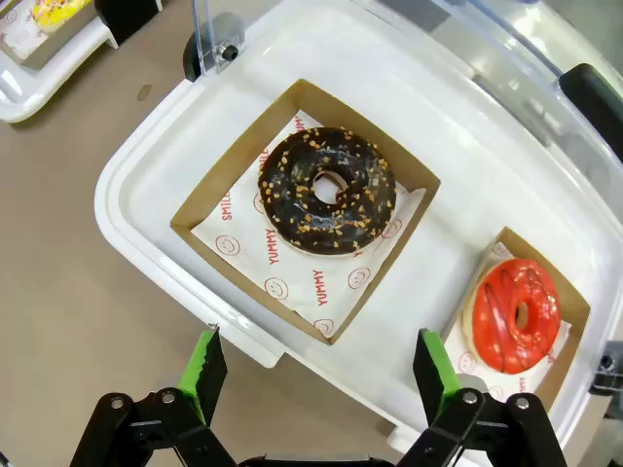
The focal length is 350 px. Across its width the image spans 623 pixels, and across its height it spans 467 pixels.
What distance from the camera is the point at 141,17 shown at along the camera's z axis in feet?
0.846

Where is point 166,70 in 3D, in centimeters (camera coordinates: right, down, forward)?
(-12.5, -14.7, 26.2)

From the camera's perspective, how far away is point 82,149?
0.794 feet

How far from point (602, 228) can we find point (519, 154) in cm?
13.9

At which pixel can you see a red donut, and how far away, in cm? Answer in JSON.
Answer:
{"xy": [516, 314], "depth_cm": 24.0}

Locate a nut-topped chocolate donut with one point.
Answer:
[327,190]

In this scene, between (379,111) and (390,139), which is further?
(379,111)

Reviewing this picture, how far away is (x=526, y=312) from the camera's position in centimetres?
24.2

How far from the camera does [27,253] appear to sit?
222 millimetres

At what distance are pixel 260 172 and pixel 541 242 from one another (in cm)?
26.0

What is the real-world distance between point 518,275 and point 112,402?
0.260 m

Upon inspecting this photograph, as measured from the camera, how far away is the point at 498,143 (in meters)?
0.292

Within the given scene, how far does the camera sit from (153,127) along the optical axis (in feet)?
0.742

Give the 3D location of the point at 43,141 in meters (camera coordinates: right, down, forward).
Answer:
(-0.236, -0.087, 0.237)

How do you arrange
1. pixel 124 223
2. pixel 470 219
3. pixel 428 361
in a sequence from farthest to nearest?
pixel 470 219
pixel 124 223
pixel 428 361

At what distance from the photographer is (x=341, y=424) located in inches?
9.35

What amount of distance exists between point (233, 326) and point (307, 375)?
0.068 m

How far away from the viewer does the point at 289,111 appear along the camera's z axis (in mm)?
253

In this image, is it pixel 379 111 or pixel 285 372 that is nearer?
pixel 285 372
